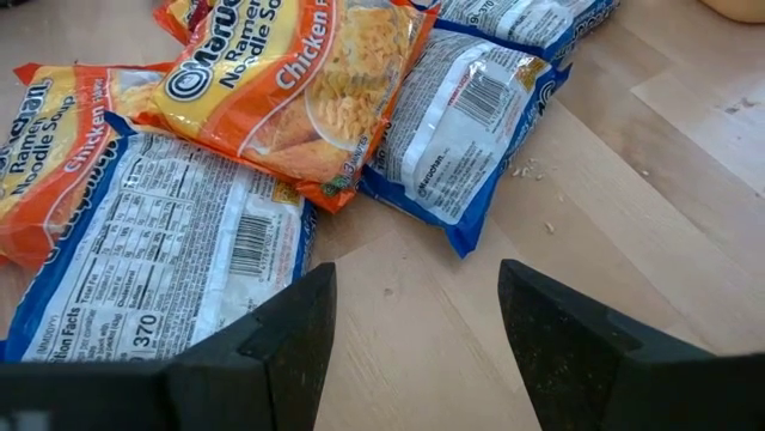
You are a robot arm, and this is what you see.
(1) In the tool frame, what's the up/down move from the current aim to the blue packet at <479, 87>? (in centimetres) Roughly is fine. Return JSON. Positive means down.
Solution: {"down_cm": -5}
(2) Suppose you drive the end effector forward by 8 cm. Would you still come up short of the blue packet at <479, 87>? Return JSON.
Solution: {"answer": true}
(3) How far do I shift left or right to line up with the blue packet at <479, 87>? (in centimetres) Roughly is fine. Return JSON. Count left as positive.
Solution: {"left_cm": -4}
